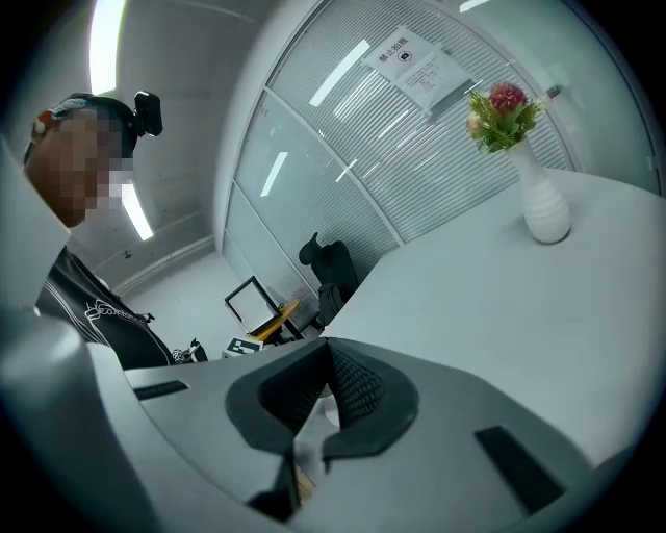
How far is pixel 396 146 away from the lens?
68.9 centimetres

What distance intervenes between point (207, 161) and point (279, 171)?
181.7 centimetres

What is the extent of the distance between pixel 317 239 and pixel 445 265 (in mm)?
1087

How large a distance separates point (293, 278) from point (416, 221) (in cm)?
154.4

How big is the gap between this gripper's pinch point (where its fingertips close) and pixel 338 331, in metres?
0.468

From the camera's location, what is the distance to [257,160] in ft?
4.339

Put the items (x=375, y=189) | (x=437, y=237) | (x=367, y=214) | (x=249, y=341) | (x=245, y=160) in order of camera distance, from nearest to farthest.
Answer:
(x=249, y=341) → (x=437, y=237) → (x=375, y=189) → (x=367, y=214) → (x=245, y=160)

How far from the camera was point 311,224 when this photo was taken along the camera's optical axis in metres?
1.329

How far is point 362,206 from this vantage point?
3.254 feet

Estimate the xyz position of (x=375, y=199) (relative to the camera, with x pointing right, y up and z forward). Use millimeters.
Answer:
(268, 393, 909)

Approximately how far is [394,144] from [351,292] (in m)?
0.953

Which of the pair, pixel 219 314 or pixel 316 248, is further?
pixel 219 314

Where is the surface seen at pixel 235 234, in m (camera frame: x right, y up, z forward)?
(-1.606, 0.479, 2.380)

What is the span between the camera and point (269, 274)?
2318mm

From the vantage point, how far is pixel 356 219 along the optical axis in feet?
3.494

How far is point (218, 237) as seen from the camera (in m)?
3.007

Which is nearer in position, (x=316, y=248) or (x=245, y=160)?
(x=316, y=248)

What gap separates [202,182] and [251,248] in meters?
1.782

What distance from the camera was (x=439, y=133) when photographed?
0.541 m

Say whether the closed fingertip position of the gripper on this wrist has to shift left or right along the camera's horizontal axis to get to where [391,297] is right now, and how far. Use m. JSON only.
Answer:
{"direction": "right", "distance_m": 0.208}

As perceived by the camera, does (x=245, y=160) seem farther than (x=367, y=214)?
Yes

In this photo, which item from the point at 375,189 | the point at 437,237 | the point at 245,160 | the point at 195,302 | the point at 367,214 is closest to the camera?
the point at 437,237

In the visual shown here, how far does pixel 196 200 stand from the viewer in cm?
276.7

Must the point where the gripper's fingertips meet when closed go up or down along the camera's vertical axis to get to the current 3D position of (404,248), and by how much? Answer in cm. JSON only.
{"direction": "up", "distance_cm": 14.1}

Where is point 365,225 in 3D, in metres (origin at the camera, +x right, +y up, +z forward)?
(0.234, 0.260, 1.047)

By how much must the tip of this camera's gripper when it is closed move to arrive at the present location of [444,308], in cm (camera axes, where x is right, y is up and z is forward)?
(25.4, -4.6, 18.6)

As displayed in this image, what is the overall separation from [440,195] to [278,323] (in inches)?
62.61
